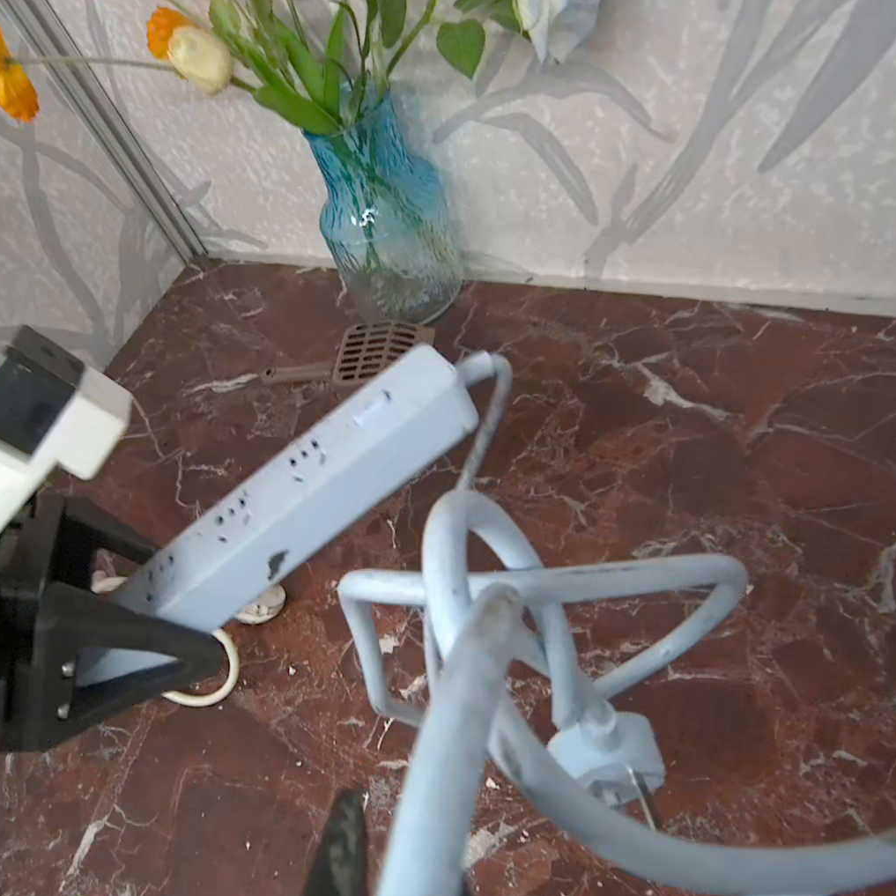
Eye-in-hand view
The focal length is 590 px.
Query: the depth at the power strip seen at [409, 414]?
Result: ~25.2cm
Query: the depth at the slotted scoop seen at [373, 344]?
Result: ~60.3cm
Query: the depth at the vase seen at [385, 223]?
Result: ~55.8cm
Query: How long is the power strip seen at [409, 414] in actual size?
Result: ~16.2cm
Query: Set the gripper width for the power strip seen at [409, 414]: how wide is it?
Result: ~4.5cm
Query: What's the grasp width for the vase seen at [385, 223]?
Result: ~12.0cm
